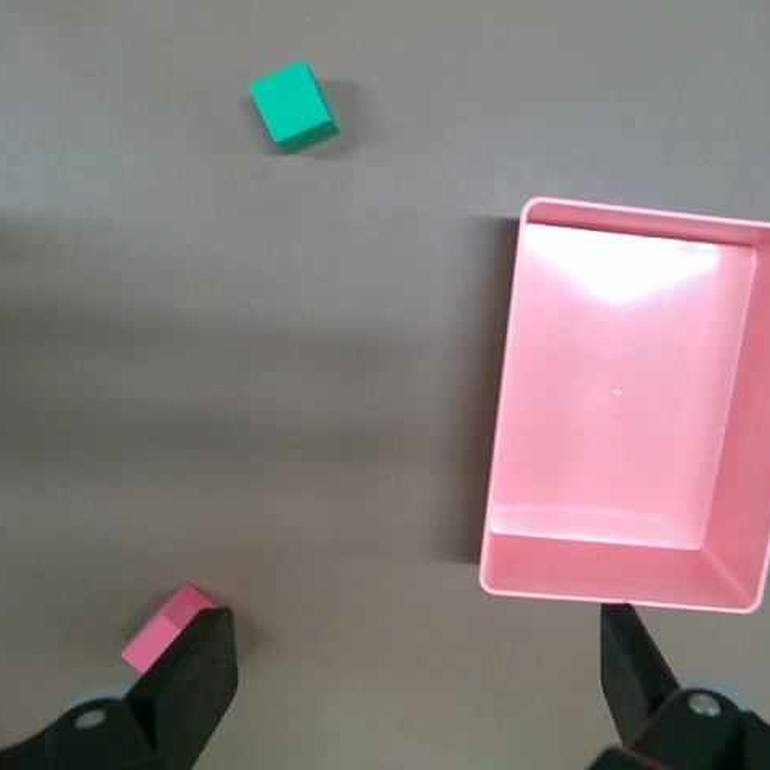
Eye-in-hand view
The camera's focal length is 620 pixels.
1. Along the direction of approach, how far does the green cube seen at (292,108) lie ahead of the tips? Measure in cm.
35.2 cm.
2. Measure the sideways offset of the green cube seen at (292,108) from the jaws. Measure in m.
Left: 0.117 m.
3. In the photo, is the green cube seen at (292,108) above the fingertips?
Yes.
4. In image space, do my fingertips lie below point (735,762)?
No.
